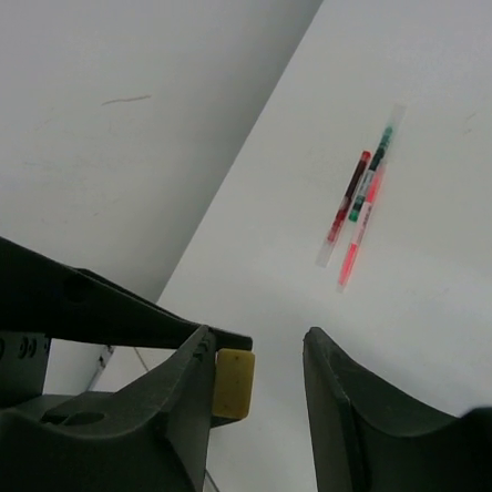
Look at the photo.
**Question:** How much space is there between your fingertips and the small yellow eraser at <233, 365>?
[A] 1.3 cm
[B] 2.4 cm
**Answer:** A

